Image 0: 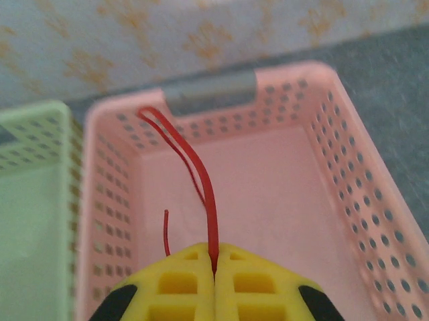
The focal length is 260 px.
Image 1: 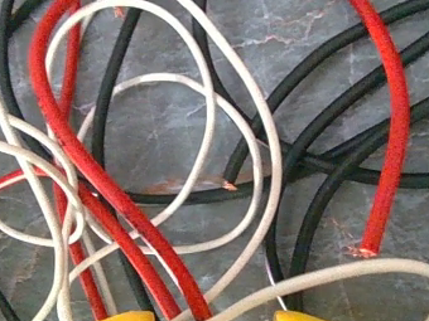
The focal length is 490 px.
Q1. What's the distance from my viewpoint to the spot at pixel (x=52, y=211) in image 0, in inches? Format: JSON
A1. {"answer_in": 10.5}

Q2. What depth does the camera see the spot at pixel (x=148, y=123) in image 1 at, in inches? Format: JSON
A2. {"answer_in": 5.1}

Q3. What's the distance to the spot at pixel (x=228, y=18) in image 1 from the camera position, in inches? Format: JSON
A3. {"answer_in": 4.8}

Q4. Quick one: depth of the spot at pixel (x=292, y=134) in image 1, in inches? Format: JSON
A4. {"answer_in": 4.5}

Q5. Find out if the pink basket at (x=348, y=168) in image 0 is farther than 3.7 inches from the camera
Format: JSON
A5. {"answer": true}

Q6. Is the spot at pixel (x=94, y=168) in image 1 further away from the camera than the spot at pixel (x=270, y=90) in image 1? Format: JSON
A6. {"answer": false}

